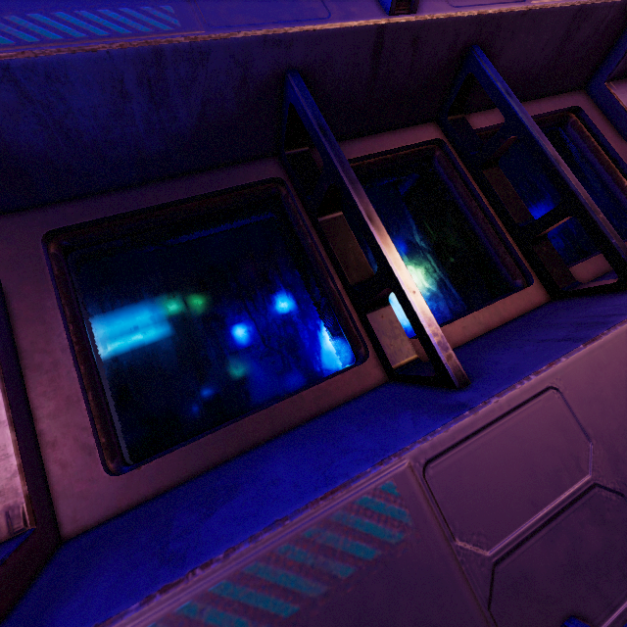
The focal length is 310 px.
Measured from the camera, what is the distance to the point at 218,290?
1.67 metres

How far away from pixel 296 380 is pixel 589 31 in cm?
304

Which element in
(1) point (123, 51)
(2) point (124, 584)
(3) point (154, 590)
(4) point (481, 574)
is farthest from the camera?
(1) point (123, 51)

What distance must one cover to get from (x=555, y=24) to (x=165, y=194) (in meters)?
2.60

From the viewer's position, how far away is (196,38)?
1.24 metres

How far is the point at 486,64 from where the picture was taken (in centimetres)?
178

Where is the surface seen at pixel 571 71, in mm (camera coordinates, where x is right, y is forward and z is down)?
(1940, 2355, -1822)

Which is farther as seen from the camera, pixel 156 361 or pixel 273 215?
pixel 273 215

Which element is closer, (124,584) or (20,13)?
(124,584)

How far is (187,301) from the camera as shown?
163cm

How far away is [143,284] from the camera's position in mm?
1611

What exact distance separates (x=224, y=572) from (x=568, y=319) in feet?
5.37

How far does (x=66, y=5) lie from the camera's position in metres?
1.17

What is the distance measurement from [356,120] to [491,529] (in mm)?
2015

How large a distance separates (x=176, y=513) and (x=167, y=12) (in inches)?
73.6

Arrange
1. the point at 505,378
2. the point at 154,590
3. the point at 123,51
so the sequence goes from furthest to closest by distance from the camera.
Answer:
the point at 123,51 > the point at 505,378 > the point at 154,590

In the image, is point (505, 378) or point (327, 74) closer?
point (505, 378)

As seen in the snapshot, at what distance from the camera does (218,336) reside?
160 centimetres

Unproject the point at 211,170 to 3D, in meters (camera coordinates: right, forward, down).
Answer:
(-0.55, 1.69, -0.77)

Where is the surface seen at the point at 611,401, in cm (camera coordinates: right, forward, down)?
(102, 107, 30)

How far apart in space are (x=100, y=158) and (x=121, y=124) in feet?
0.61

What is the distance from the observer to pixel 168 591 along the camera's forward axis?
70 centimetres

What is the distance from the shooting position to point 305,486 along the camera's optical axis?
0.90 m
